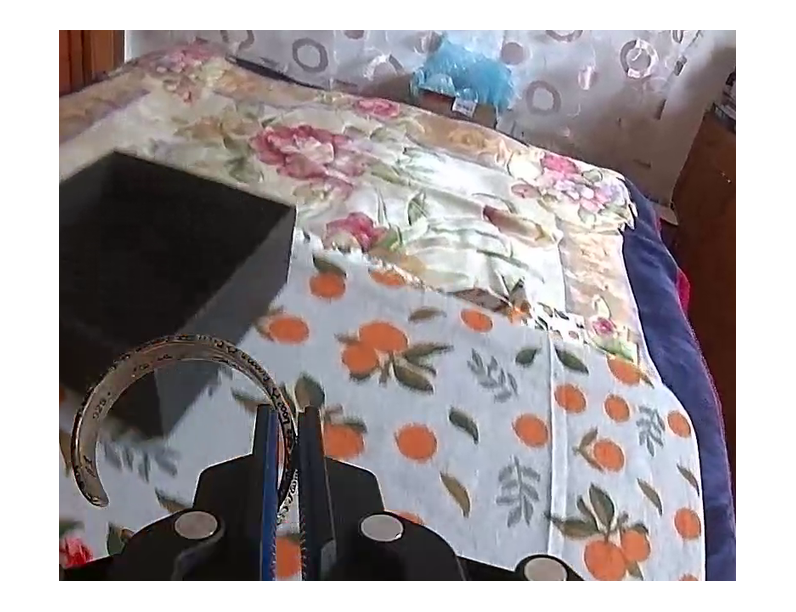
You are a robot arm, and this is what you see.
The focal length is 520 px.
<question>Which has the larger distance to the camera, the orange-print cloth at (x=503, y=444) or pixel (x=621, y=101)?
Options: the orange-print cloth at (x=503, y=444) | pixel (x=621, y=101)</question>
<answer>pixel (x=621, y=101)</answer>
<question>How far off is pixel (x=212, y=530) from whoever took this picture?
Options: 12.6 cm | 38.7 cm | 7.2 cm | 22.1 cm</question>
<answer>7.2 cm</answer>
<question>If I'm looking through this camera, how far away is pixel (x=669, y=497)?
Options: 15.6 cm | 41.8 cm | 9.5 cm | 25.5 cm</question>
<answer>25.5 cm</answer>
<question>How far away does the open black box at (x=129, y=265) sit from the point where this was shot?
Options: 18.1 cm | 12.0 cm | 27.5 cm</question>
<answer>27.5 cm</answer>
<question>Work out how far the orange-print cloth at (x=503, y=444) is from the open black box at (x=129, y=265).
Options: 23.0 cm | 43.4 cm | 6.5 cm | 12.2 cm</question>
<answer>23.0 cm</answer>
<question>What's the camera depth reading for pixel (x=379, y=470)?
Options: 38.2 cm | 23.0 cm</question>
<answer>23.0 cm</answer>
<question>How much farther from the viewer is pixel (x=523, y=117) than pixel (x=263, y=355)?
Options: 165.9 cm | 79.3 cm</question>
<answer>165.9 cm</answer>
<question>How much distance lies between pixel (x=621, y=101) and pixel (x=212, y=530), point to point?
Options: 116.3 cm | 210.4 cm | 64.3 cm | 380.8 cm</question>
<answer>210.4 cm</answer>
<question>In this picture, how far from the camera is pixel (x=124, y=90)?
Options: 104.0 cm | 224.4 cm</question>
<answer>104.0 cm</answer>
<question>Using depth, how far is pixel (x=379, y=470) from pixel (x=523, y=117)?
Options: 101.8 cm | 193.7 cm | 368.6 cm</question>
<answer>193.7 cm</answer>
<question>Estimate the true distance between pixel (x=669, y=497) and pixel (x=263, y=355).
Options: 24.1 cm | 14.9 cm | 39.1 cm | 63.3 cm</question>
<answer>24.1 cm</answer>
